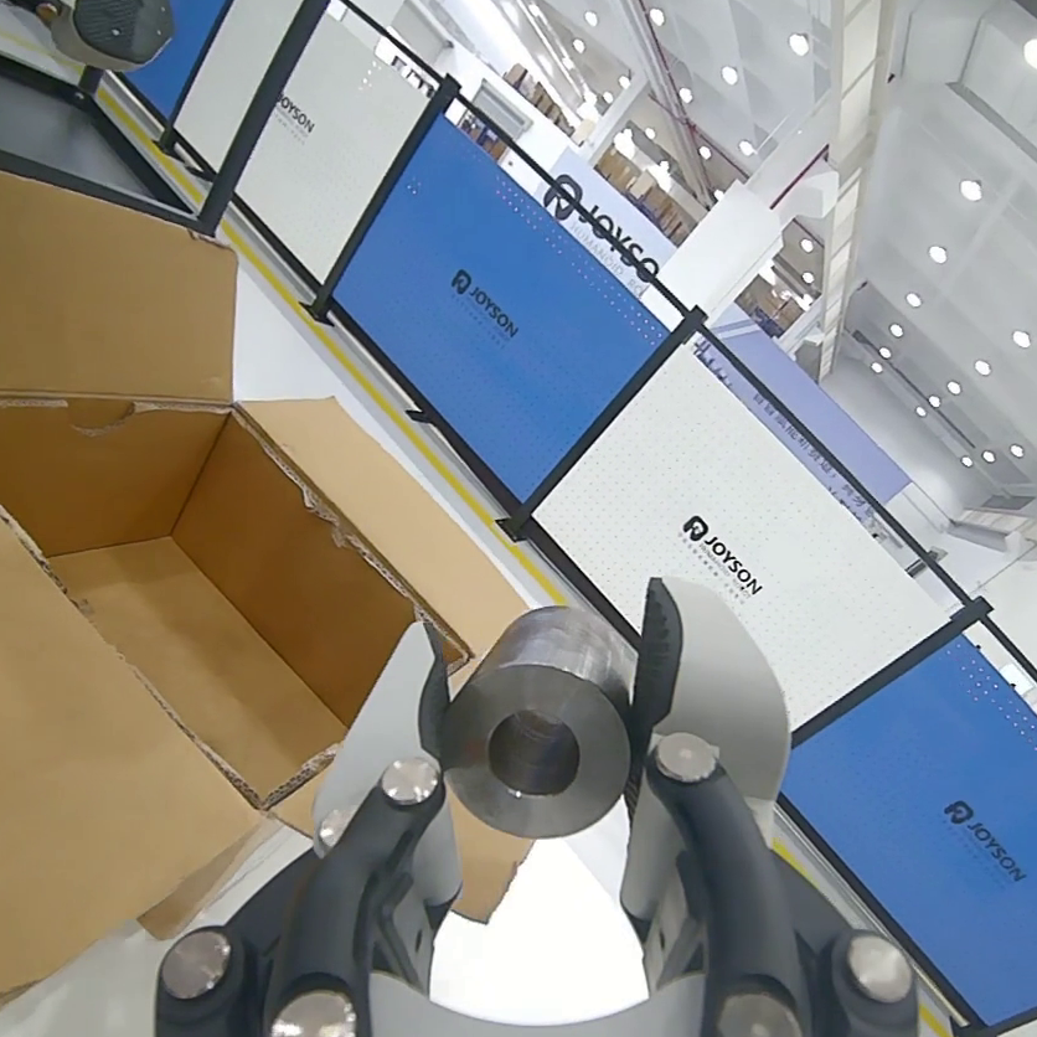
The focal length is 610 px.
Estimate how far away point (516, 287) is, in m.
2.603
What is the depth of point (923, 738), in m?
2.305
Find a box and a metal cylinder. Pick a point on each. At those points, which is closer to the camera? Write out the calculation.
Box: at (5, 545), depth ~ 27.4 cm
Metal cylinder: at (517, 777), depth ~ 11.5 cm
Comparison: 11.5 < 27.4
Closer to the camera: metal cylinder
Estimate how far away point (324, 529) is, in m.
0.496
